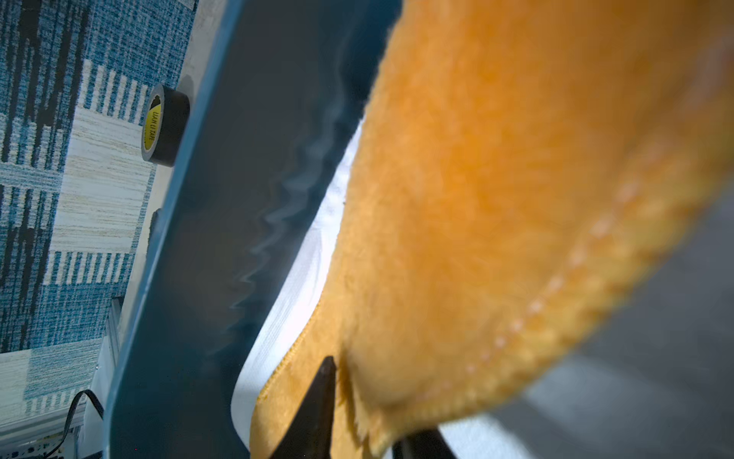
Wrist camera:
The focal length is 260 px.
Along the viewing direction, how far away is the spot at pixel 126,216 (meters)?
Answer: 0.521
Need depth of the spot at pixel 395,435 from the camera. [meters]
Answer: 0.072
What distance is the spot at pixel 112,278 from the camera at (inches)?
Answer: 21.7
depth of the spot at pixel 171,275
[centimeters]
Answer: 11.9
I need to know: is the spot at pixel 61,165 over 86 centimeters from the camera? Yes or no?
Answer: no
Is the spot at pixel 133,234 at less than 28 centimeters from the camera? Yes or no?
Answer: no
